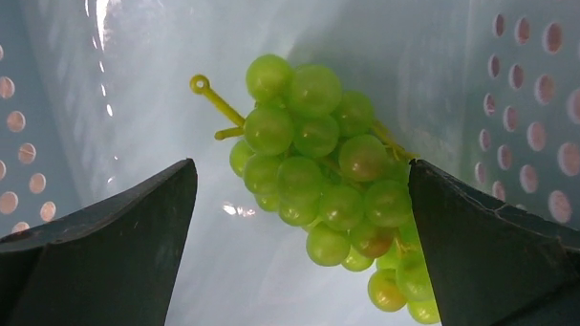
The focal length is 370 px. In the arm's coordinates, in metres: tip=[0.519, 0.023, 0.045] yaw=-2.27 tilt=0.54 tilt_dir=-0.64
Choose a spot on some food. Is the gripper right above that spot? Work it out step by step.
Food: at (319, 163)
Spot straight below the gripper: (301, 164)
Offset right in the picture: about 0.007 m
Offset up in the picture: about 0.006 m
Picture right, in the arm's axes = (cos(yaw), sin(yaw)) = (cos(-2.27), sin(-2.27)) = (-0.644, -0.765)
Picture up, in the arm's axes = (-sin(yaw), cos(yaw)) = (0.765, -0.644)
Move = offset right * picture right + offset up * picture up = 0.007 * (-0.644, -0.765) + 0.006 * (0.765, -0.644) = (0.000, -0.009) m
New position = tip + move = (0.519, 0.023) + (0.000, -0.009) = (0.519, 0.014) m
Distance to move = sqrt(0.000^2 + (-0.009)^2) = 0.009 m
Lined up (within 0.02 m)? 0.009 < 0.02, so yes
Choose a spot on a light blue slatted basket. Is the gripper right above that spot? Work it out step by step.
Light blue slatted basket: at (460, 7)
Spot straight below the gripper: (301, 164)
Offset right in the picture: about 0.063 m
Offset up in the picture: about 0.061 m
Picture right, in the arm's axes = (cos(yaw), sin(yaw)) = (cos(-2.27), sin(-2.27)) = (-0.644, -0.765)
Picture up, in the arm's axes = (-sin(yaw), cos(yaw)) = (0.765, -0.644)
Move = offset right * picture right + offset up * picture up = 0.063 * (-0.644, -0.765) + 0.061 * (0.765, -0.644) = (0.006, -0.087) m
New position = tip + move = (0.519, 0.023) + (0.006, -0.087) = (0.525, -0.064) m
Distance to move = sqrt(0.006^2 + (-0.087)^2) = 0.087 m
Lined up (within 0.02 m)? 0.087 >= 0.02, so no
